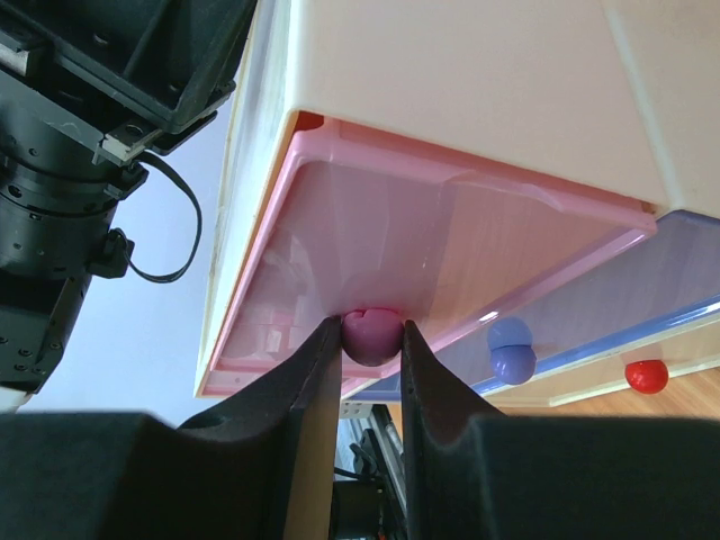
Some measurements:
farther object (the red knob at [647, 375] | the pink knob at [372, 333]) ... The red knob.
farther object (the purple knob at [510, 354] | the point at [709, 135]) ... The purple knob at [510, 354].
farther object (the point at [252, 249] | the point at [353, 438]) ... The point at [353, 438].
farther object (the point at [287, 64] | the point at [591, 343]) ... The point at [591, 343].
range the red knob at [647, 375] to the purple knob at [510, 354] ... 3.1 inches.
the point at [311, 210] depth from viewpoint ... 3.6 inches.
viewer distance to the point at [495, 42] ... 3.8 inches.
